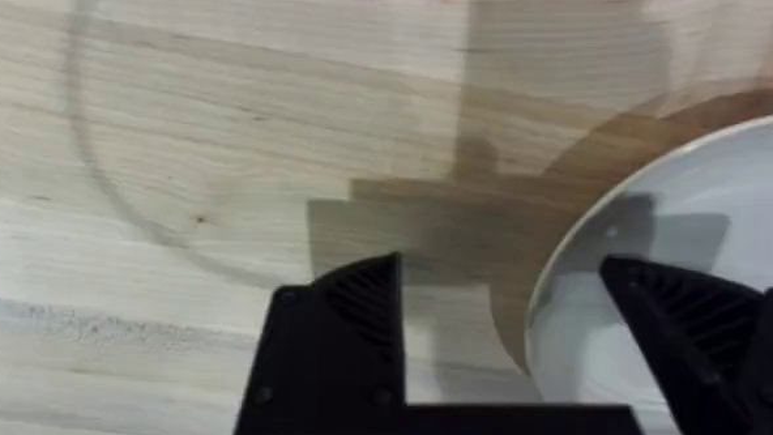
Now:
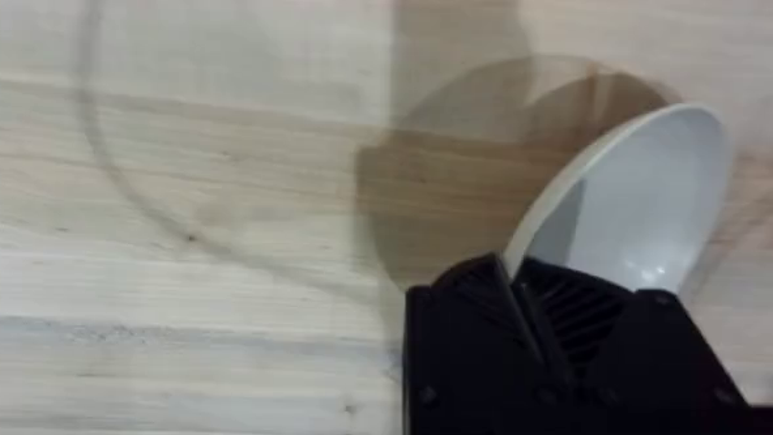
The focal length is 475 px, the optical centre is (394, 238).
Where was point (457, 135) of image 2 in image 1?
[567, 98]
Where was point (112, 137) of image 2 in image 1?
[98, 80]
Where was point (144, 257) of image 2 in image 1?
[141, 239]
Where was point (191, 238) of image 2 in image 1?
[200, 219]
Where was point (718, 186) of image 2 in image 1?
out of view
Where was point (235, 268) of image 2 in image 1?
[253, 260]
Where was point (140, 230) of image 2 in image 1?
[136, 205]
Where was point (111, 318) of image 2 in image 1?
[105, 308]
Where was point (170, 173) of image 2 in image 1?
[172, 132]
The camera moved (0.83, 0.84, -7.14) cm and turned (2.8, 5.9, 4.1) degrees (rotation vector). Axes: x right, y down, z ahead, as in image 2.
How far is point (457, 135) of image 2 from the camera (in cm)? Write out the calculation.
Match in image 1: (567, 98)
Lens distortion: small
Corrected for the turn = (567, 98) rotated by (-2.8, -5.9, -4.1) degrees = (503, 117)
Parallax in x = 503 - 457 = 46 px
Pixels from centre = 503 - 394 = 109 px
Depth = (focal length × move right - pixels from centre × move ahead) / parallax = (475 × 0.83 - 109 × (-7.14)) / 46 = (394.25 - (-778.26)) / 46 = 1172.51 / 46 = 25.5 cm
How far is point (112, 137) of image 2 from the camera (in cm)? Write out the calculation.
Match in image 1: (98, 80)
Lens distortion: small
Corrected for the turn = (98, 80) rotated by (-2.8, -5.9, -4.1) degrees = (20, 119)
Parallax in x = 20 - 112 = -92 px
Pixels from centre = 20 - 394 = -374 px
Depth = (focal length × move right - pixels from centre × move ahead) / parallax = (475 × 0.83 - (-374) × (-7.14)) / (-92) = (394.25 - 2670.36) / (-92) = -2276.11 / (-92) = 24.7 cm
